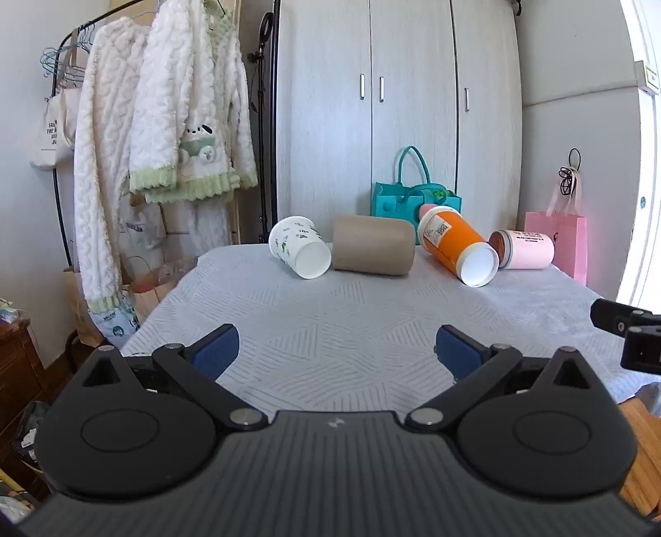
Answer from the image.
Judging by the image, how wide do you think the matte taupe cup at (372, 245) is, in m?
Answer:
Roughly 0.07m.
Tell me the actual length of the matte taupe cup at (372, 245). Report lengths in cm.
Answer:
10cm.
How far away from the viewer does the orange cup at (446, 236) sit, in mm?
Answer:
The orange cup at (446, 236) sits about 405mm away.
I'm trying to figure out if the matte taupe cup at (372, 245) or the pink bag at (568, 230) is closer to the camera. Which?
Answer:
The matte taupe cup sits closer.
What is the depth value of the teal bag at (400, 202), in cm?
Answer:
It's about 91cm away.
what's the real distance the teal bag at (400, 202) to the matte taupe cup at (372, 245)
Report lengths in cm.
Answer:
About 57cm, straight-line.
